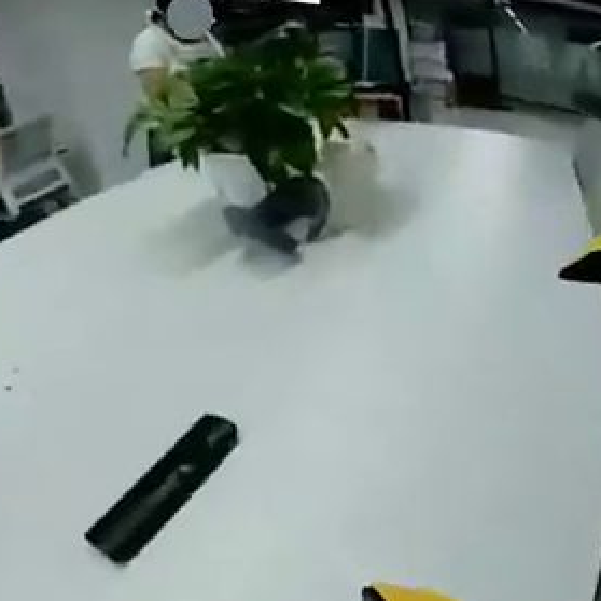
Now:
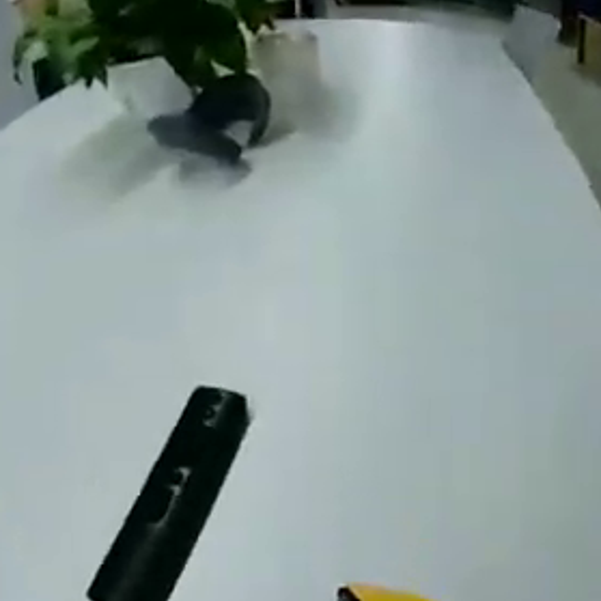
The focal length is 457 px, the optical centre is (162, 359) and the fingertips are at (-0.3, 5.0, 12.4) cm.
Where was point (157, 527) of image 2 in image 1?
[150, 500]
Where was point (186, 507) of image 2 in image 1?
[173, 491]
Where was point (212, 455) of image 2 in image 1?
[200, 462]
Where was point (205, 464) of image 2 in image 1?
[195, 465]
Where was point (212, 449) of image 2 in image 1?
[202, 458]
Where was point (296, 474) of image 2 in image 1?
[260, 487]
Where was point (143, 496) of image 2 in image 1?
[145, 478]
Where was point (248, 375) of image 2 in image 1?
[252, 409]
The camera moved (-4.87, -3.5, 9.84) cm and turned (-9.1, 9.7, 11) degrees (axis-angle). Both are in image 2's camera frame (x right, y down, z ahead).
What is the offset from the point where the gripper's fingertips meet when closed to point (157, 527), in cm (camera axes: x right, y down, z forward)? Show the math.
Same point in image 1: (150, 500)
Lens distortion: small
Without the rotation = (150, 500) rotated by (9.1, -9.7, -11) degrees = (94, 432)
Parallax in y = 432 − 527 = -95 px
Pixels from centre = 432 − 359 = 73 px
Depth = (focal length × move down − pixels from centre × move ahead) / parallax = (457 × (-3.5) − 73 × 9.84) / (-95) = (-1599.5 − 718.32) / (-95) = -2317.82 / (-95) = 24.4 cm
Right of the camera ≈ -0.3 cm
Down from the camera ≈ 9.4 cm
From the fingertips = (right, down, depth) − fingertips = (-0.3, 9.4, 24.4) − (-0.3, 5.0, 12.4) = (0.0, 4.4, 12.0) cm
Is that point where the fingertips would close? no
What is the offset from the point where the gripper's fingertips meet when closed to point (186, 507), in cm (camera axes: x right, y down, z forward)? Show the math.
Same point in image 1: (173, 491)
Lens distortion: small
Without the rotation = (173, 491) rotated by (9.1, -9.7, -11) degrees = (114, 419)
Parallax in y = 419 − 507 = -88 px
Pixels from centre = 419 − 359 = 60 px
Depth = (focal length × move down − pixels from centre × move ahead) / parallax = (457 × (-3.5) − 60 × 9.84) / (-88) = (-1599.5 − 590.4) / (-88) = -2189.9 / (-88) = 24.9 cm
Right of the camera ≈ 1.3 cm
Down from the camera ≈ 8.4 cm
From the fingertips = (right, down, depth) − fingertips = (1.3, 8.4, 24.9) − (-0.3, 5.0, 12.4) = (1.6, 3.4, 12.5) cm
Is that point where the fingertips would close? no
